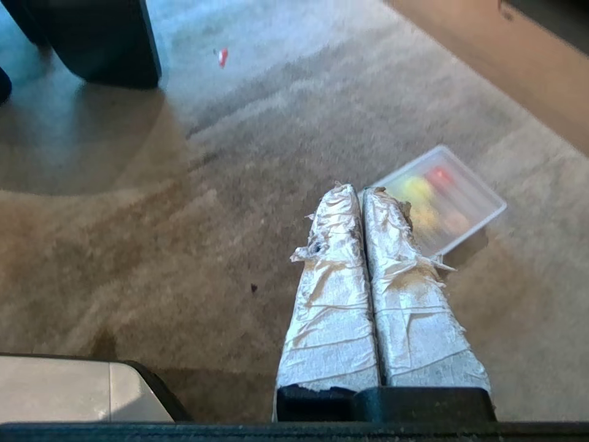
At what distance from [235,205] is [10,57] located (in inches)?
30.57

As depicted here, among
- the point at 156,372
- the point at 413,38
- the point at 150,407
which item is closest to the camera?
the point at 150,407

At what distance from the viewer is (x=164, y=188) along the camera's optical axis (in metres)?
0.846

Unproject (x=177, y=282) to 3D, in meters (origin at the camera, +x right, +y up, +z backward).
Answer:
(-0.212, -0.113, -0.740)

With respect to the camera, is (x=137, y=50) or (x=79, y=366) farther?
(x=137, y=50)

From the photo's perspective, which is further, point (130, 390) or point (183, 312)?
point (183, 312)

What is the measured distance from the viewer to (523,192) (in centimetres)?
79.5

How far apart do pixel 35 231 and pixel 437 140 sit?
85.7 centimetres

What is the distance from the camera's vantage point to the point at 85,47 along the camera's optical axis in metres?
0.909

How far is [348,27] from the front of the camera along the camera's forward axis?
1.094m

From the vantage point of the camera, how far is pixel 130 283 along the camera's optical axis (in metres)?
0.745

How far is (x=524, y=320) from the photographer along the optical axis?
667mm

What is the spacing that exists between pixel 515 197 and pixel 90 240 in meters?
0.860

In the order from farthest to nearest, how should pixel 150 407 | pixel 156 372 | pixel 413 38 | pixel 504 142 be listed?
pixel 413 38 > pixel 504 142 > pixel 156 372 > pixel 150 407

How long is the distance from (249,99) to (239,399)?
66.6cm

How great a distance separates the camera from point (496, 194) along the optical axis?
79.9 cm

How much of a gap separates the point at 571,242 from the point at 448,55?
0.577 meters

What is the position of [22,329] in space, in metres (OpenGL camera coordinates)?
(-0.467, -0.187, -0.715)

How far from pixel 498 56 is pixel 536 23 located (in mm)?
211

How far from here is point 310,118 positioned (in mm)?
923

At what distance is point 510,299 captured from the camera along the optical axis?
2.251ft

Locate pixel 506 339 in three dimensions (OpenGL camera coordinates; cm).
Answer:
(36.7, -20.6, -65.2)

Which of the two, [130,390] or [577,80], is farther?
[577,80]
